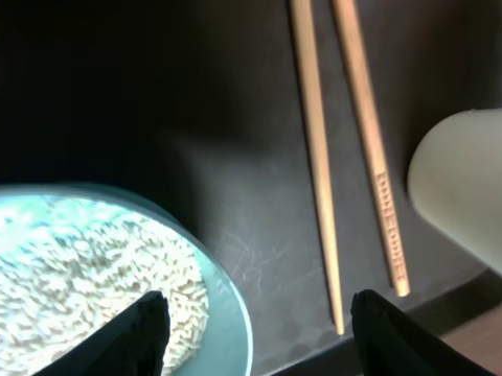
(1) Poking the rice so it moves toward the image's vertical centre line: right or left side?
Solution: Left
(2) Where would the rice land, top or bottom, once the image is given a quarter-turn counterclockwise?
Solution: Bottom
